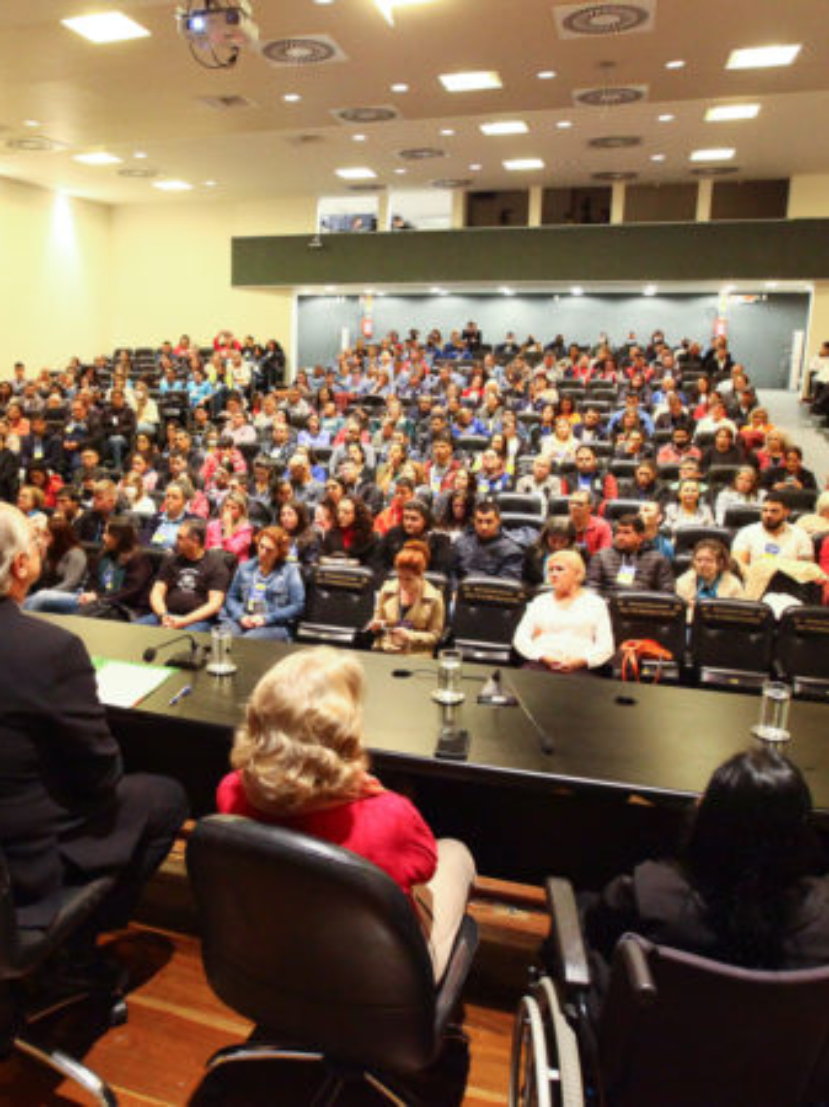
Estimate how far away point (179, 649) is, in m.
2.832
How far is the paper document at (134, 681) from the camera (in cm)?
261.5
